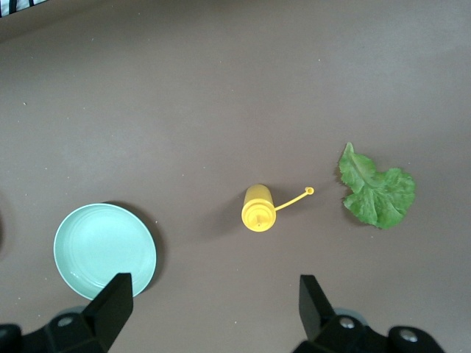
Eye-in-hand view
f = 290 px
State the lateral offset of the leaf with respect to the gripper tips.
A) 27 centimetres right
B) 27 centimetres left
A
In order to align with the yellow squeeze bottle, should the arm translate left or right?
A) right
B) left
A
Along the line the hand is pointing, how far ahead of the fingertips does the yellow squeeze bottle lie?
A) 22 centimetres
B) 31 centimetres
A
How much farther forward along the gripper's axis is the leaf than the fingertips?
A) 34 centimetres
B) 18 centimetres
A
